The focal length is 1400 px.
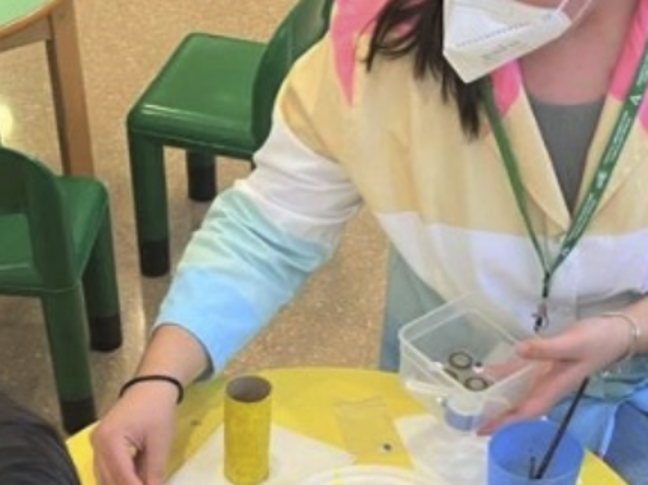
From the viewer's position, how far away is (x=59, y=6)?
230 cm

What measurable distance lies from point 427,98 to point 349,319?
1155mm

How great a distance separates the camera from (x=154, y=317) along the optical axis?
8.36ft

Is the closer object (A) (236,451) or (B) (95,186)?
(A) (236,451)

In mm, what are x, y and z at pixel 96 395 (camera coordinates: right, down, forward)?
(-391, 264, 2397)

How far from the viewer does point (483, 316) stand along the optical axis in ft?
4.92

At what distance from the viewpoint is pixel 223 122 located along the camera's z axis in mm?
2430

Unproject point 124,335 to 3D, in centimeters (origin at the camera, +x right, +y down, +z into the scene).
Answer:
(-36, 17, 251)

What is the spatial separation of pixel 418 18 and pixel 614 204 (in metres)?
0.27

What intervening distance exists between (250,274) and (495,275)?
0.26m

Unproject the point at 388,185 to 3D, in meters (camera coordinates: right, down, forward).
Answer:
(0.07, -0.06, 1.48)

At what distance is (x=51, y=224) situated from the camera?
1995 mm

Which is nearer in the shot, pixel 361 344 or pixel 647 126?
pixel 647 126

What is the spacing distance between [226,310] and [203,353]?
0.06 meters

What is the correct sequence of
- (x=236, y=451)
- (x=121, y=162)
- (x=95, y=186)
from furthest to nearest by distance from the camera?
(x=121, y=162) → (x=95, y=186) → (x=236, y=451)

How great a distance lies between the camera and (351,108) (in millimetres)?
1464

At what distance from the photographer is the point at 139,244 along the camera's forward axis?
8.61 ft

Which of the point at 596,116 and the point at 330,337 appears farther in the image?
the point at 330,337

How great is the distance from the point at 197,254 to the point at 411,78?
295 mm

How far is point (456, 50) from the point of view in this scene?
4.47 feet

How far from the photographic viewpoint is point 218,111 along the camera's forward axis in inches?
96.4

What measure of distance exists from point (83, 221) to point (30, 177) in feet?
0.88

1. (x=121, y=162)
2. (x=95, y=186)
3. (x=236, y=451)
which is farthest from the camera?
(x=121, y=162)
